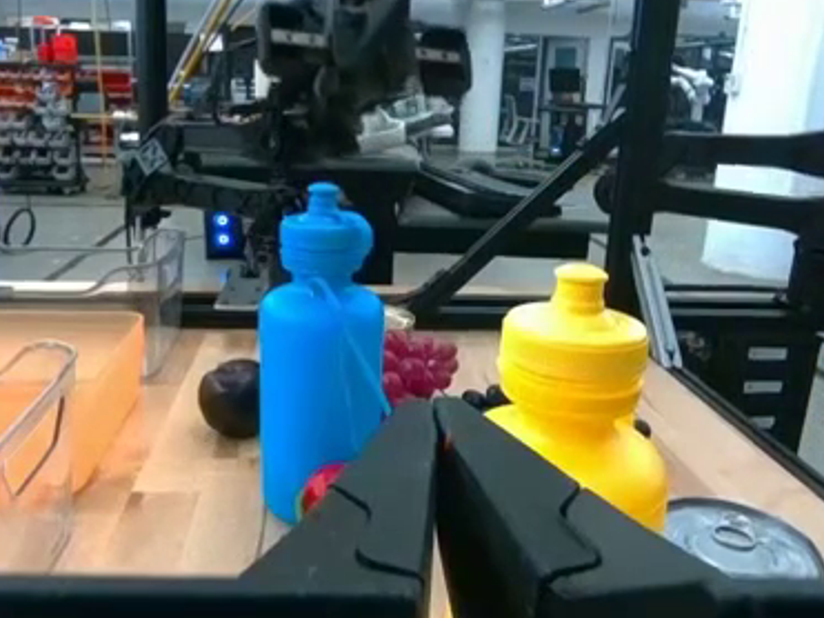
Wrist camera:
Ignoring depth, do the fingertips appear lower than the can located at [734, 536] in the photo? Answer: No.
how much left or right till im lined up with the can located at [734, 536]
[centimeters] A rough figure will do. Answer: Roughly 18 cm to the right for the can located at [734, 536].
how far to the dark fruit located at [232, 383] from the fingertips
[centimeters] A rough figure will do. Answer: approx 43 cm
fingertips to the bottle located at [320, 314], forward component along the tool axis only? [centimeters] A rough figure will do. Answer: Approximately 26 cm.
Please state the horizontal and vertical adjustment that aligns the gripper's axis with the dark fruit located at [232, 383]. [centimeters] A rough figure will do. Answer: In gripper coordinates, pointing the fingers straight at the dark fruit located at [232, 383] calls for a shift of 11 cm to the left and 18 cm down.
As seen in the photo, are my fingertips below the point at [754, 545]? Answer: No.
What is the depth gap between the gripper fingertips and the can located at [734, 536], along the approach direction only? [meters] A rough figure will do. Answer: I'd say 0.22 m.
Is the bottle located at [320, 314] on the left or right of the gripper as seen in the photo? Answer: I'd say left.
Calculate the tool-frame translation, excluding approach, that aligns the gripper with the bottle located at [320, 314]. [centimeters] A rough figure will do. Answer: Aligning the claw with the bottle located at [320, 314] in the tool frame takes 4 cm to the left and 8 cm down.
